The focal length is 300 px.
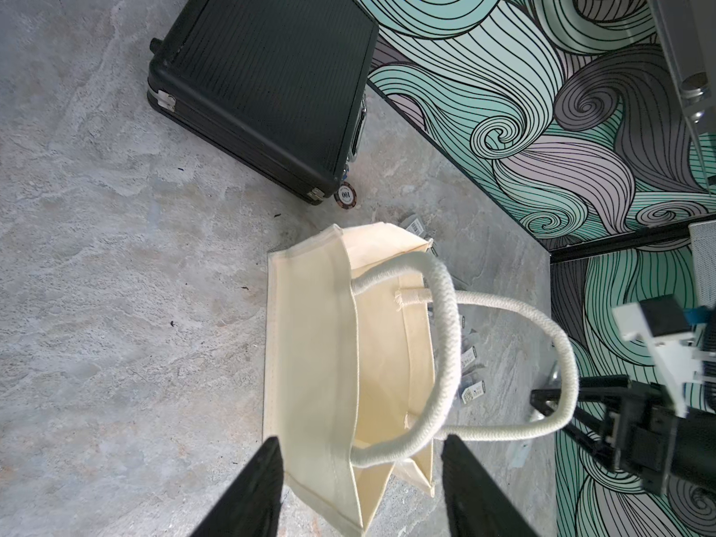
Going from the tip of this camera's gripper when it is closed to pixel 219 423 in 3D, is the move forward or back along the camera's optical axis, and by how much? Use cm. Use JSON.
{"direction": "forward", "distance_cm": 20.7}

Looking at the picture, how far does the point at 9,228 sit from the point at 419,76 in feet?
1.92

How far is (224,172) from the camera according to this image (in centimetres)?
35.0

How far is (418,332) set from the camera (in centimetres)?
30.9

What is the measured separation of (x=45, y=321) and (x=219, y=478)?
19.7 cm

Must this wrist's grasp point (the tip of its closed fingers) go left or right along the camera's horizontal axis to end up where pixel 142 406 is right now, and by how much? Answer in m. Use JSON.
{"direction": "left", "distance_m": 0.194}

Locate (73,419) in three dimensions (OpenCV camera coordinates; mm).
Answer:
(-229, 114, 242)

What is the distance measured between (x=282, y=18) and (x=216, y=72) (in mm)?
129

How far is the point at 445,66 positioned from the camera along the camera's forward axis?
0.54m

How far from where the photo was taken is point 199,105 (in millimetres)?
300

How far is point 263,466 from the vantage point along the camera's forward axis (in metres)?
0.08

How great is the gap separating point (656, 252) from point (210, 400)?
3.431 feet

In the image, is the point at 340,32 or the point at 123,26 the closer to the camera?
the point at 123,26

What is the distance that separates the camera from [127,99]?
1.002 ft

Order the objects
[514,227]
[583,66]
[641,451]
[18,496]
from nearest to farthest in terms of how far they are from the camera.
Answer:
1. [18,496]
2. [641,451]
3. [583,66]
4. [514,227]

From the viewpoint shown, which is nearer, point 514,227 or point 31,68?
point 31,68

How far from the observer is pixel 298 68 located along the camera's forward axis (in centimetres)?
37.7

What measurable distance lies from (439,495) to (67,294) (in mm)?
526

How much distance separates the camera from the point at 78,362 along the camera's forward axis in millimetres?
250

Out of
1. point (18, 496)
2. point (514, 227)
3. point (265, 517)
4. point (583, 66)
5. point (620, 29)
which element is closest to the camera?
point (265, 517)

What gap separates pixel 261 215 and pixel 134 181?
0.12 meters

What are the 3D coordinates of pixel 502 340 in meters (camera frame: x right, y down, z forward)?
(0.318, 0.149, 0.654)

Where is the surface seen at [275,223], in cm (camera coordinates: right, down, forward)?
(-10.2, -5.1, 37.6)

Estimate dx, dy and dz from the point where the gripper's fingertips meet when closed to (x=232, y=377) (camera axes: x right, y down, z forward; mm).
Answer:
(-133, 56, 222)

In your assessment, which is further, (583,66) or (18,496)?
(583,66)

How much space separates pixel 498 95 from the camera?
0.56 m

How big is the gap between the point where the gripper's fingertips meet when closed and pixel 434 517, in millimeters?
479
